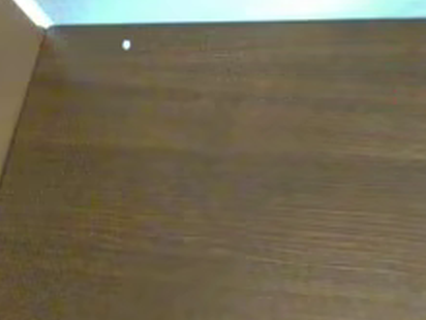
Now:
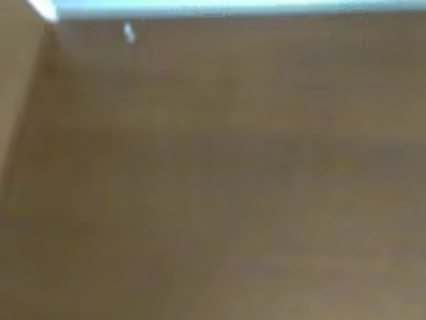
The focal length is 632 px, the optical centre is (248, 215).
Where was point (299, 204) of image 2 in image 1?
[302, 226]
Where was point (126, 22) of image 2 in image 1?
[124, 33]
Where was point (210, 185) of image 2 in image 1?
[209, 204]
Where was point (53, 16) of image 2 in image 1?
[48, 26]
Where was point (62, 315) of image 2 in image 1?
out of view
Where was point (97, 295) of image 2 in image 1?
out of view
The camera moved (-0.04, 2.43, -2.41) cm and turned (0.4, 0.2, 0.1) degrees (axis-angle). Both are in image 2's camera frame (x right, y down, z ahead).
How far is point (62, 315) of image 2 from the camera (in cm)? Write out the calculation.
Same point in image 1: out of view, so can't triangulate
Depth ~ 61.2 cm
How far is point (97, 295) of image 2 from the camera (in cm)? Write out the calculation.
Same point in image 1: out of view, so can't triangulate
Depth ~ 61.0 cm
